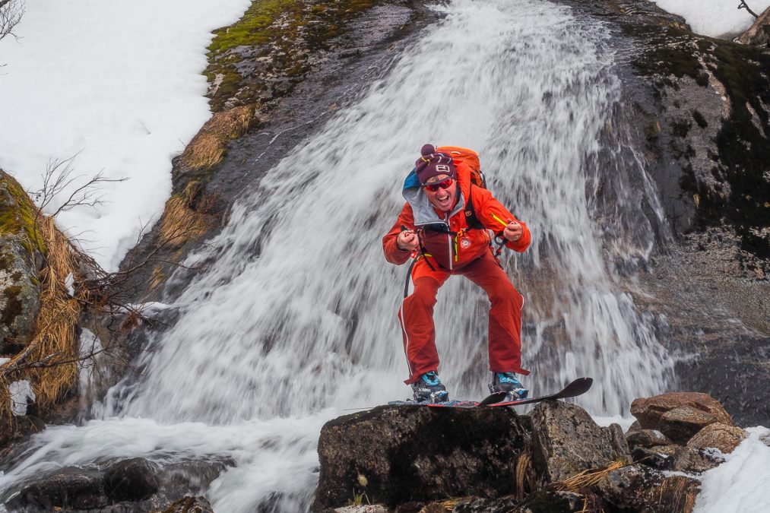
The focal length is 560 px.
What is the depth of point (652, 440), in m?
4.516
